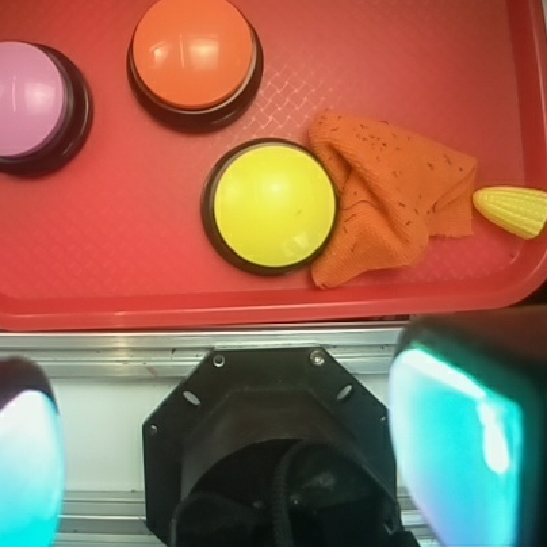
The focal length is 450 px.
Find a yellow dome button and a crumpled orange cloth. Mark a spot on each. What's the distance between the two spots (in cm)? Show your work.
Yellow dome button: pixel (271, 205), depth ≈ 25.6 cm
Crumpled orange cloth: pixel (389, 197), depth ≈ 24.9 cm
Offset in the image plane ≈ 6.5 cm
Depth offset = 25.6 − 24.9 = 0.7 cm
Total distance = √(offset in the image plane² + depth offset²) = √(6.5² + 0.7²) = 6.5 cm
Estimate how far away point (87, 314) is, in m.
0.278
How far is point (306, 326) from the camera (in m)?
0.288
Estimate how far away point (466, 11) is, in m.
0.299
